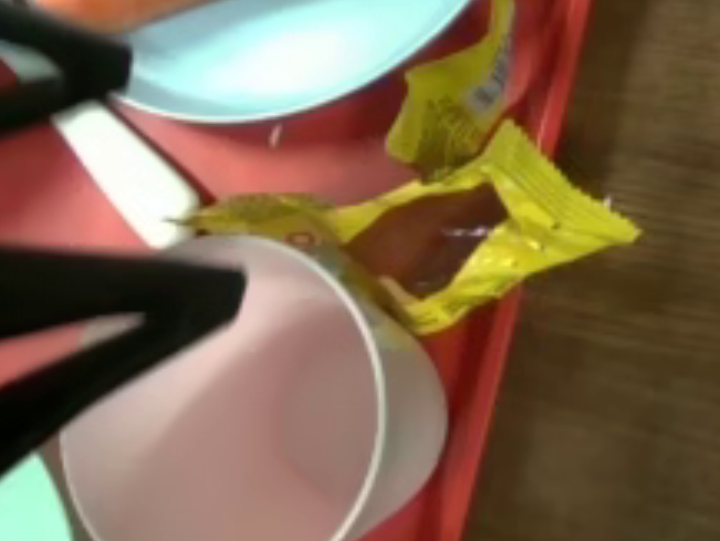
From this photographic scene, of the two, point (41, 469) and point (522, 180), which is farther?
point (41, 469)

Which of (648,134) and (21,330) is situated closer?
(21,330)

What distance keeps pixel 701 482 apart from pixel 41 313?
0.576ft

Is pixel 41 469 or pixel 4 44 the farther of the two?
pixel 41 469

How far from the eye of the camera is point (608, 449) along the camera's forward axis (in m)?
0.284

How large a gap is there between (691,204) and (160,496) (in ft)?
0.506

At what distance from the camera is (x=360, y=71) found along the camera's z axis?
1.036 ft

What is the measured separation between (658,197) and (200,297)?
14.1 cm

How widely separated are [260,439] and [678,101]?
0.470 feet

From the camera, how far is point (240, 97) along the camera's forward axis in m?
0.330

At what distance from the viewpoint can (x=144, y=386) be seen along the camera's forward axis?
0.818ft

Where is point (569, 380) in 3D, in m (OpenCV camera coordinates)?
(0.057, 0.029, 0.290)

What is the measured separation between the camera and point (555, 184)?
26.3cm

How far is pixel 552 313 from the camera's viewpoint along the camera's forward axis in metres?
0.294

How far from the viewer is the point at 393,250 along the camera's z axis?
309 mm

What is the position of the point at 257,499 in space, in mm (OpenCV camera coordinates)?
(-23, 53, 257)

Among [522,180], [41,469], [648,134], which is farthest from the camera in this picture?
[41,469]

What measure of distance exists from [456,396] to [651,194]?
77 millimetres

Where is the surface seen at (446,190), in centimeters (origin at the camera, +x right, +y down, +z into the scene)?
(2.3, -2.1, 28.4)

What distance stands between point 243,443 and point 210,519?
0.071ft

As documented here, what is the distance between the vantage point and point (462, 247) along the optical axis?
30.1cm

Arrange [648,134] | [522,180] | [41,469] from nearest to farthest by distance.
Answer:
1. [522,180]
2. [648,134]
3. [41,469]

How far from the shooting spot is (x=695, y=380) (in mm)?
278
